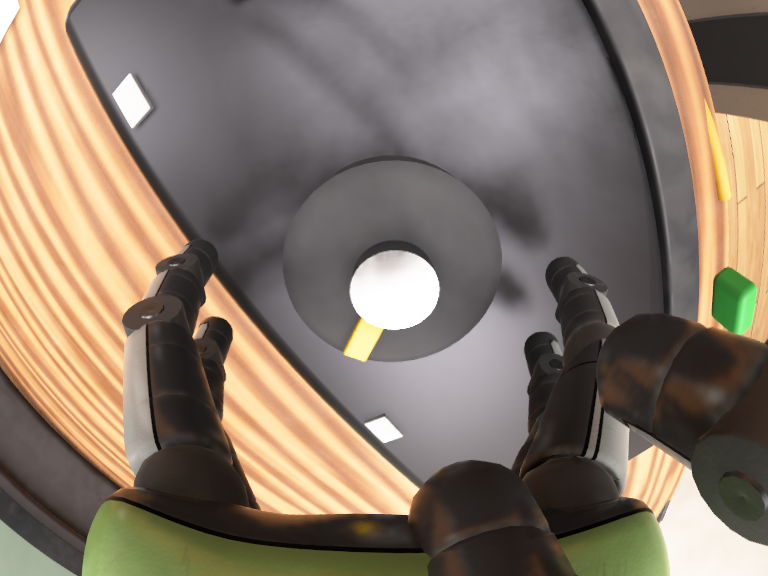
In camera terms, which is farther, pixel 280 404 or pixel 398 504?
pixel 398 504

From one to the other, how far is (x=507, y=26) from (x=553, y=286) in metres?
0.11

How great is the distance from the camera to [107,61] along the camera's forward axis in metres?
0.10

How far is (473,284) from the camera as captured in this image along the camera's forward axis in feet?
0.41

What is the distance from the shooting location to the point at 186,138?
0.12 meters

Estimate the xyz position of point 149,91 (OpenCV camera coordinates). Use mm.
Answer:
(-106, -89, 109)

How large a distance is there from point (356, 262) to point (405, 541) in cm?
9.8

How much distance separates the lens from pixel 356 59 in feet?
0.36

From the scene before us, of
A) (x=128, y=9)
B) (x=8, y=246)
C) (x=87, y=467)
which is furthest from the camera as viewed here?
(x=87, y=467)

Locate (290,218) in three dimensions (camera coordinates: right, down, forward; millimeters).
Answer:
(-40, -30, 141)

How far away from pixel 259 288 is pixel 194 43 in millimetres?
120

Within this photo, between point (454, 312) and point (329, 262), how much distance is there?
5.1 centimetres

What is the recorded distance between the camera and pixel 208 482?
0.04m

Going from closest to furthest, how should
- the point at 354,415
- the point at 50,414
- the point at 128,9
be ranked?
the point at 128,9, the point at 354,415, the point at 50,414

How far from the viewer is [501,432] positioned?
20.9 centimetres

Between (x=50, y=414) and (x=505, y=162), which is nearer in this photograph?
(x=505, y=162)

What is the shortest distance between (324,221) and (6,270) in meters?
0.51

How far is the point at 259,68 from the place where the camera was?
110 millimetres

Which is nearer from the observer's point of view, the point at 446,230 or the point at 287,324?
the point at 446,230

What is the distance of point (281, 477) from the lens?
40.3 centimetres

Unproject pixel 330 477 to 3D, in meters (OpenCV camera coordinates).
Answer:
(-0.071, 0.252, 0.399)

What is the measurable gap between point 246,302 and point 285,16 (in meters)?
0.13

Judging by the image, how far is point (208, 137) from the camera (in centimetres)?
12.2
